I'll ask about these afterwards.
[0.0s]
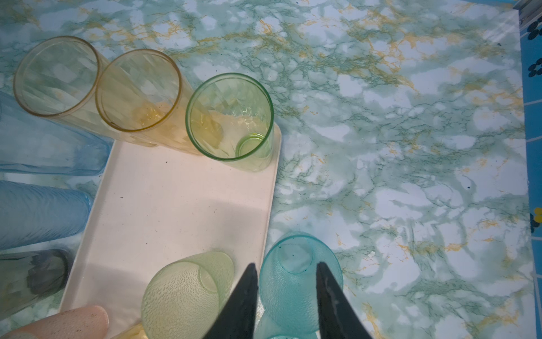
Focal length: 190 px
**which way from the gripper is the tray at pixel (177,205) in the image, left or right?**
left

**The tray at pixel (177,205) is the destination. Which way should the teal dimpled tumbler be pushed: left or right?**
left

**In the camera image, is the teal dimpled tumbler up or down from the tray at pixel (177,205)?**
down

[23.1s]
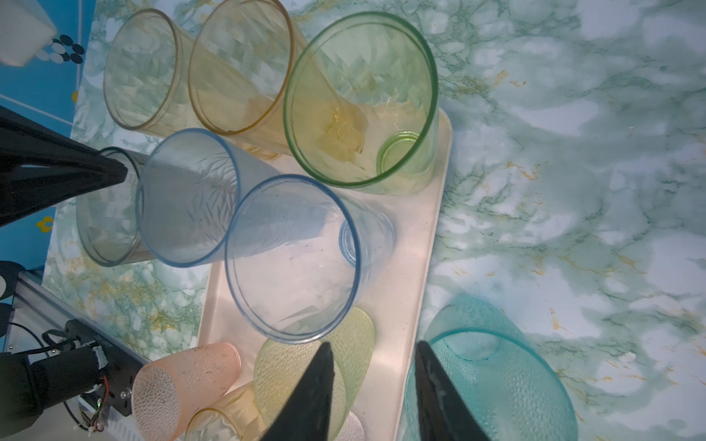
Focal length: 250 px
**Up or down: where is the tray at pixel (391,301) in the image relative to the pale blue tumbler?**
down

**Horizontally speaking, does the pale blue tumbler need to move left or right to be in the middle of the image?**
right

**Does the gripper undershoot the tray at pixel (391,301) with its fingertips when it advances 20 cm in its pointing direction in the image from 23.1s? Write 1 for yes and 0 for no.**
0

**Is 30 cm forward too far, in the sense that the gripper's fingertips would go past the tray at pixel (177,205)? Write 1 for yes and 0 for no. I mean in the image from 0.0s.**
1

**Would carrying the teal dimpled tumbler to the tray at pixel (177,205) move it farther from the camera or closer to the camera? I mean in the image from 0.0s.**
farther

